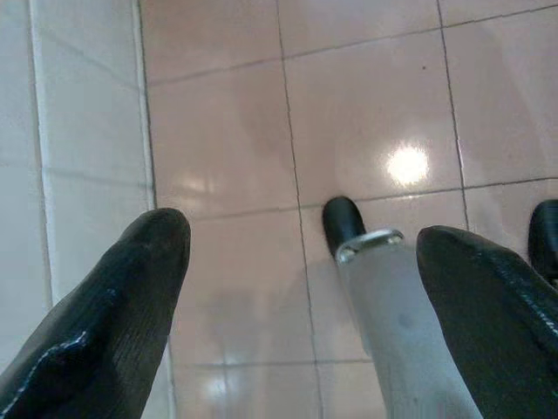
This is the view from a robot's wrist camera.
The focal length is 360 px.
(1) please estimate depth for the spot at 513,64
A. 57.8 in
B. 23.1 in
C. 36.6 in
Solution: B. 23.1 in
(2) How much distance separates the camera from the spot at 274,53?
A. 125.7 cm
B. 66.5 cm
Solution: B. 66.5 cm
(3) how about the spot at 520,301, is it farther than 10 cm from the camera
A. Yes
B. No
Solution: B. No
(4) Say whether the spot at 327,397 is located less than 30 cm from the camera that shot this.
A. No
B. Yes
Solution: A. No
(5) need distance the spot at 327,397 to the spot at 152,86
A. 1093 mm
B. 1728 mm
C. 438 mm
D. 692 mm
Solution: D. 692 mm
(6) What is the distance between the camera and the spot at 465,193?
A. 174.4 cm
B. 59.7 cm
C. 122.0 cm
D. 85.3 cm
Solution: B. 59.7 cm
